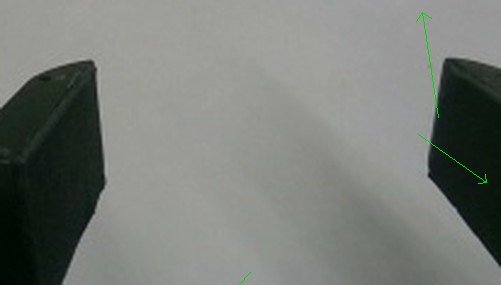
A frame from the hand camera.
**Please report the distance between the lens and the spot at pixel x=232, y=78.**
17.4 cm

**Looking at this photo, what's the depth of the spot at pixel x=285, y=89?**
16.8 cm

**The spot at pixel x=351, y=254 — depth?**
13.9 cm

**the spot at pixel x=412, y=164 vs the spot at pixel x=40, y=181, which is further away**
The spot at pixel x=412, y=164

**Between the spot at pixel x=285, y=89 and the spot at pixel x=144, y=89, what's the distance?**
5.0 cm

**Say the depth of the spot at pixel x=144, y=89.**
18.1 cm

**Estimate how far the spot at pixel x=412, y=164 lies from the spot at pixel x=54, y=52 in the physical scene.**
13.8 cm

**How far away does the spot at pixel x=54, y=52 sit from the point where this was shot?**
20.0 cm

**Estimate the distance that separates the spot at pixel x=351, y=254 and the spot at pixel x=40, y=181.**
8.9 cm

